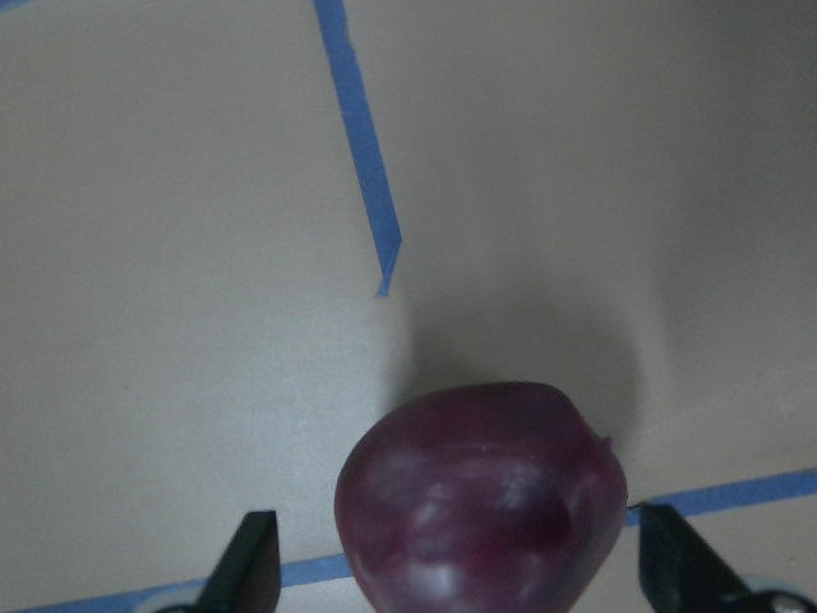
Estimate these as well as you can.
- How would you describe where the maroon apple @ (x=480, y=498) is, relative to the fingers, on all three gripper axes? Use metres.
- 0.008 m right, 0.003 m up and 0.006 m forward
